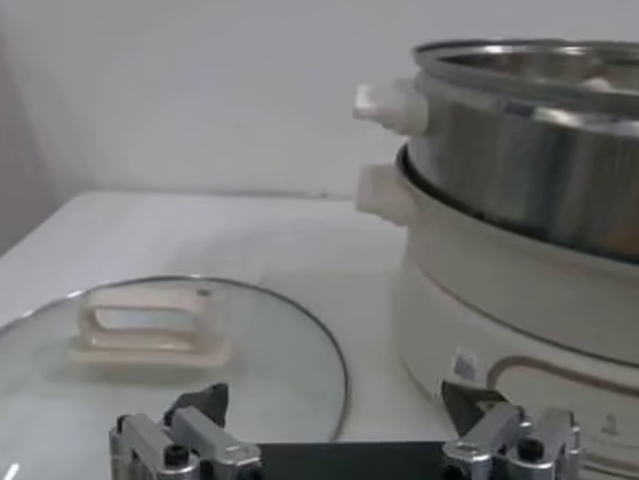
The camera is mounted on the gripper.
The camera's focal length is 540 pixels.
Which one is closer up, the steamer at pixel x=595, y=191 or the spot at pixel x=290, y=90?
The steamer at pixel x=595, y=191.
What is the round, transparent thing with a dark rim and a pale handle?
A glass lid.
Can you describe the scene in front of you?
A cream-coloured electric cooker with a metal pot section stacked on top stands on a white surface, to the right. A round glass lid with a pale handle lies on the left, in front of a plain, light wall. My gripper's two jaws show along the bottom edge of the view.
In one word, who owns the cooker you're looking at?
Unknown.
